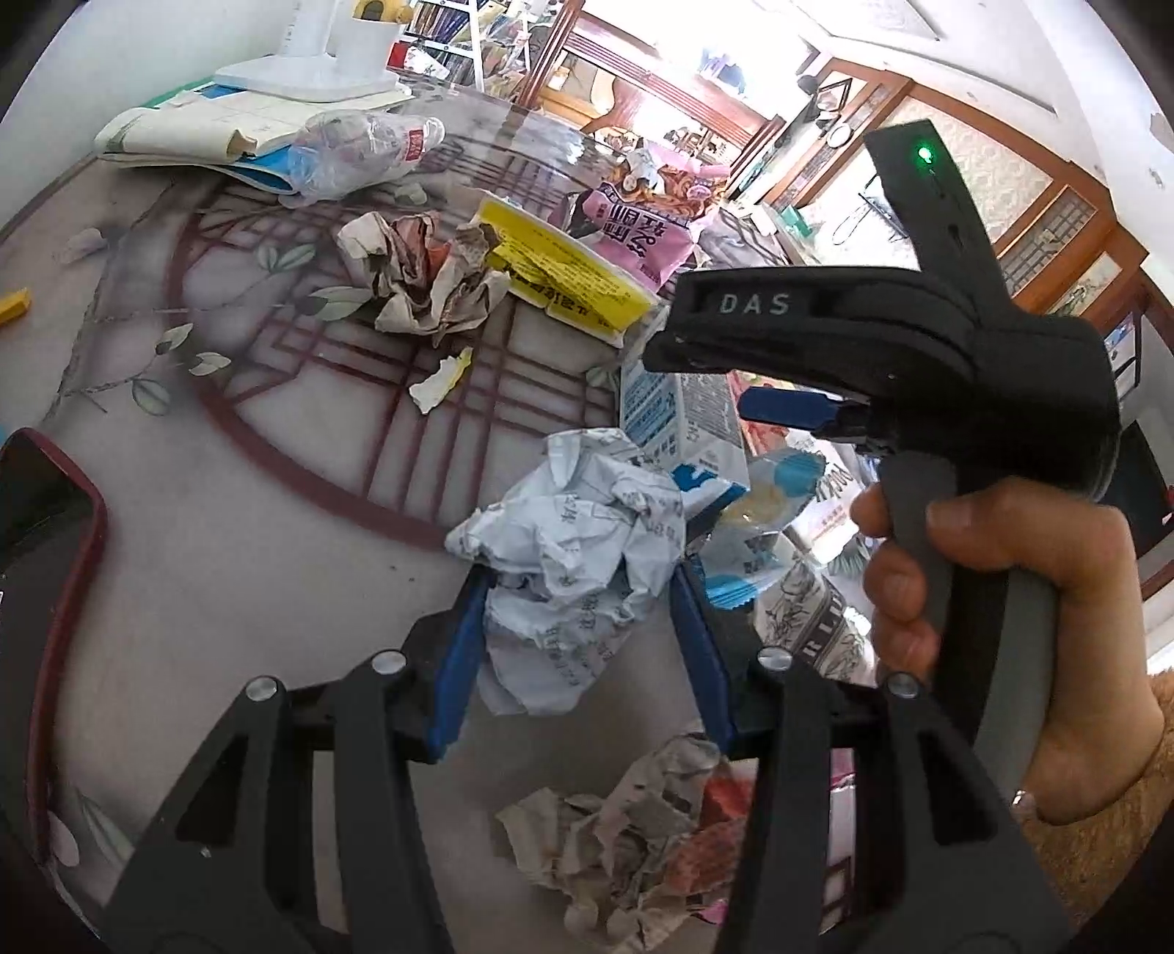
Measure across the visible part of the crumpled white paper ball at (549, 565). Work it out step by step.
True size ≈ 4.8 cm
Edge pixels: (486, 506), (626, 636)
Size in the image = sqrt((626 - 486)^2 + (636 - 506)^2) = 191 px
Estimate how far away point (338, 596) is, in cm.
13.4
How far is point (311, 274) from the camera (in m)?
0.195
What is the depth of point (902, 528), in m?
0.100
